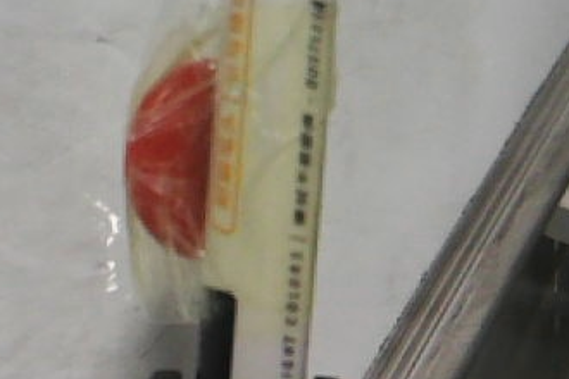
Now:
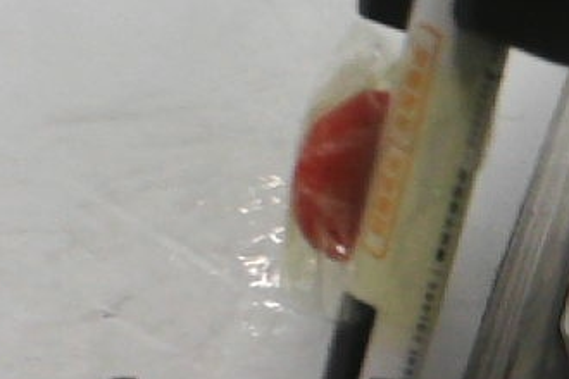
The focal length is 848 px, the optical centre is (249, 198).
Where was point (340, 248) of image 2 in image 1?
moved
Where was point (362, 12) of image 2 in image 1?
moved
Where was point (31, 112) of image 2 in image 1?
out of view
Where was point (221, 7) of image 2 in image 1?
out of view
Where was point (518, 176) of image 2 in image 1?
out of view
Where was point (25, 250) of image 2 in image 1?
out of view
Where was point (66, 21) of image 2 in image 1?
out of view
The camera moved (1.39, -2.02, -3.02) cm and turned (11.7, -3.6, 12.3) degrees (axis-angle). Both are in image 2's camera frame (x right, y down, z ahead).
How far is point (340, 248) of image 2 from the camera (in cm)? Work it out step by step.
Match in image 1: it moved, so can't triangulate
Estimated depth ≈ 13.7 cm
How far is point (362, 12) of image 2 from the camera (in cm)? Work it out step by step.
Match in image 1: it moved, so can't triangulate
Estimated depth ≈ 13.5 cm
